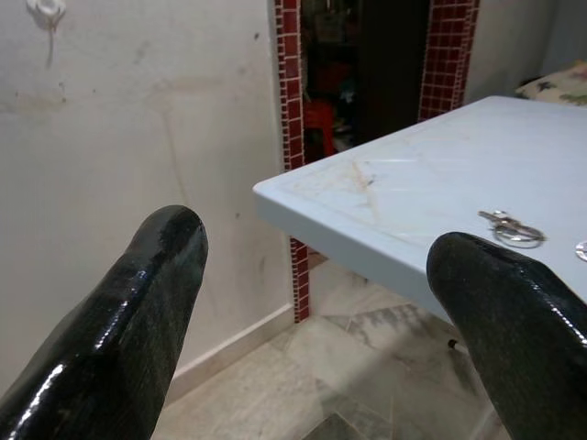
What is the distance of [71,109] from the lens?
675 mm

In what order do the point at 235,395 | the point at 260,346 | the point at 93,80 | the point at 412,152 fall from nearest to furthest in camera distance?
the point at 412,152
the point at 93,80
the point at 235,395
the point at 260,346

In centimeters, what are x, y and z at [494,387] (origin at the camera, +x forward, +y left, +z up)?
(7.8, -4.4, -3.6)

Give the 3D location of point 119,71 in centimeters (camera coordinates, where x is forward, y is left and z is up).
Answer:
(71.4, 33.3, 28.4)

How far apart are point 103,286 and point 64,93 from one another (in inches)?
29.16

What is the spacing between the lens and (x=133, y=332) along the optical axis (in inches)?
2.37

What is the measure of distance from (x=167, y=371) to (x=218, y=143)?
0.845 meters

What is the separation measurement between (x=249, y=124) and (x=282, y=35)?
218 mm

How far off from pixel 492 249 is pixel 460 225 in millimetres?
330

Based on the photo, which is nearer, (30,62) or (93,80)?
(30,62)

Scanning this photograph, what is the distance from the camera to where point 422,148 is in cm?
61.3

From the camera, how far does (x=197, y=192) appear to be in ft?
2.918

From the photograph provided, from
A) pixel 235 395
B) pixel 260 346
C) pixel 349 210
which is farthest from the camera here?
pixel 260 346

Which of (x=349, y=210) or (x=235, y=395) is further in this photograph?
(x=235, y=395)

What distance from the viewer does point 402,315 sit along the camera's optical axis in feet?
4.005

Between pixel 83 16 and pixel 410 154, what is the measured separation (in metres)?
0.611

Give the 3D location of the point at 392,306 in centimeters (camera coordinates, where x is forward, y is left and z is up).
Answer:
(126.4, -34.5, -30.5)

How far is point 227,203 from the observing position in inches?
37.39

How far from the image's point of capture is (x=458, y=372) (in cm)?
100.8

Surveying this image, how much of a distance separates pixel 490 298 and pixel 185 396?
109.1 cm

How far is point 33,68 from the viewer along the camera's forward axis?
2.032 feet

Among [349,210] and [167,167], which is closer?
[349,210]

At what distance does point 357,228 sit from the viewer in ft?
1.284
